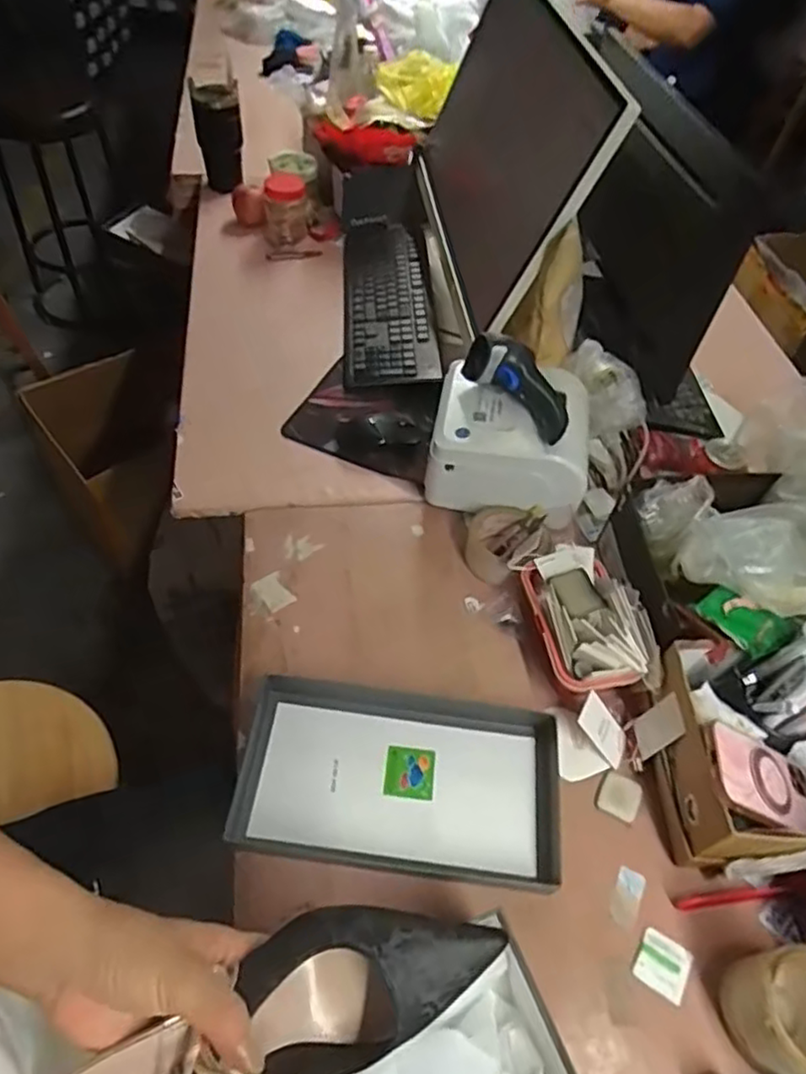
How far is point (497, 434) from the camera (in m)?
0.801
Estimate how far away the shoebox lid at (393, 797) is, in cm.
65.7
